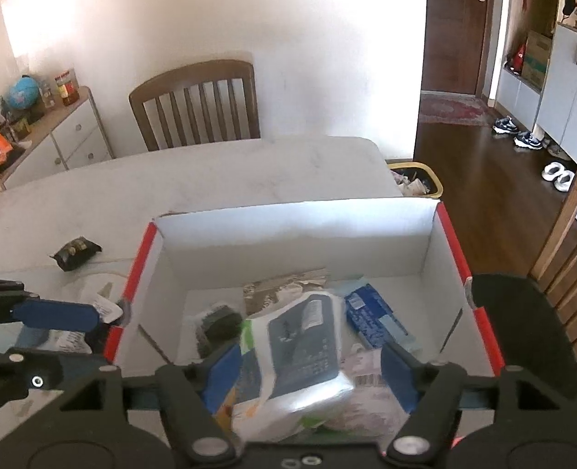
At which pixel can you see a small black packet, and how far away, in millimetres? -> column 75, row 253, 387 mm
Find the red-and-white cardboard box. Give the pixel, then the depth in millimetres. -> column 453, row 249, 229 mm
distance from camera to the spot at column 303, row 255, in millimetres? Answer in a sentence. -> The spot at column 303, row 255 lies at roughly 312 mm from the camera.
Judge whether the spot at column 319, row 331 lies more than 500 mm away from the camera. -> No.
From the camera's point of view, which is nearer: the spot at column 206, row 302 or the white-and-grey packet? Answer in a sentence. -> In the comparison between the spot at column 206, row 302 and the white-and-grey packet, the closer to the camera is the white-and-grey packet.
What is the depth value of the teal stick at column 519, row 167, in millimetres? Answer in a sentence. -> I can't spot any teal stick.
